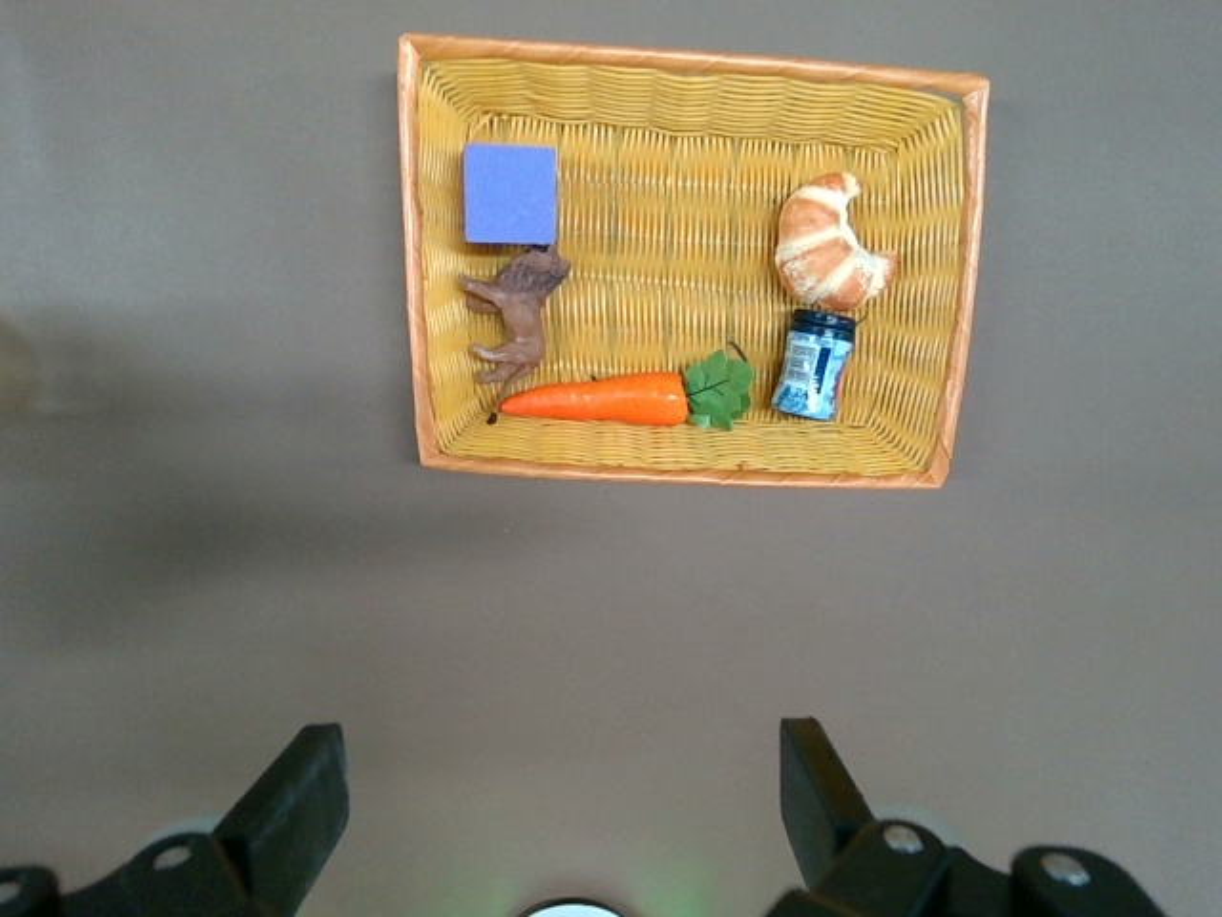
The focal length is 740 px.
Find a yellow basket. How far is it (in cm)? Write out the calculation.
Pixel: (684, 148)
Endpoints: (408, 250), (974, 286)
Size in the image = √((974 - 408)² + (286 - 250)²) = 567 px
Physical size ≈ 39.9 cm
Depth = focal length · physical size / size in the image = 740 · 39.9 / 567 = 52.1 cm
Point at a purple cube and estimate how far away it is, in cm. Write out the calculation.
Pixel: (506, 180)
Endpoints: (510, 146), (510, 243)
Size in the image = 243 - 146 = 97 px
Physical size ≈ 6.1 cm
Depth = focal length · physical size / size in the image = 740 · 6.1 / 97 = 46.5 cm
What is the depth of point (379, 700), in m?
0.619
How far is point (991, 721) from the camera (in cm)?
66.1
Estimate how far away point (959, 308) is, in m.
0.537
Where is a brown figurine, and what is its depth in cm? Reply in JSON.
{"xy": [537, 272], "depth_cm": 53.5}
